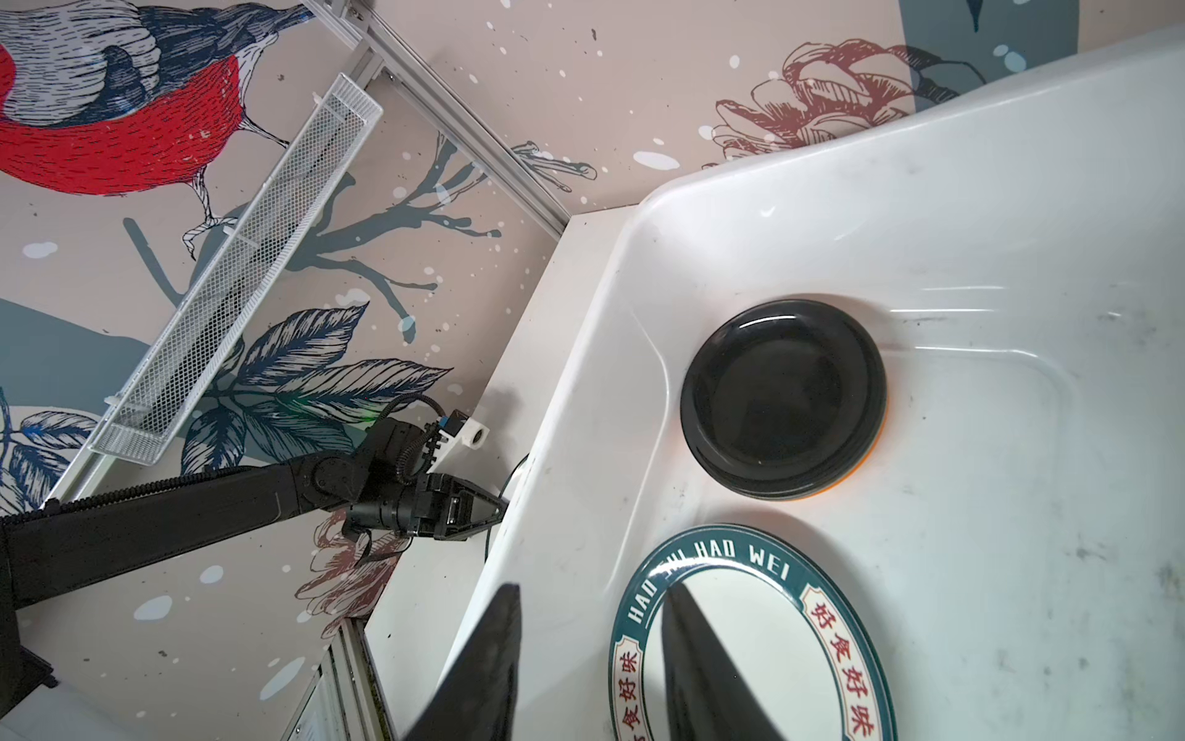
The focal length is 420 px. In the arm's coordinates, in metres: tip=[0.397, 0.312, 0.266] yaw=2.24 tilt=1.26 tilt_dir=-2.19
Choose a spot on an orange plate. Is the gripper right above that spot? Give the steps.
Orange plate: pixel (879, 435)
Where the gripper would land: (852, 672)
Gap right in the image ~ 0.060 m
Gap up in the image ~ 0.113 m
Image right, in the arm's axes = (cos(yaw), sin(yaw)) = (cos(2.24), sin(2.24)) = (-0.620, 0.784)
Image up, in the arm's axes = (-sin(yaw), cos(yaw)) = (-0.784, -0.620)
Move = gap right * image right + gap up * image up = 0.060 * (-0.620, 0.784) + 0.113 * (-0.784, -0.620) = (-0.126, -0.023) m
Target = tip + move = (0.397, 0.312) + (-0.126, -0.023) = (0.271, 0.289) m
Length of the move = sqrt((-0.126)**2 + (-0.023)**2) = 0.128 m
Lined up (within 0.02 m)? 0.128 >= 0.02, so no
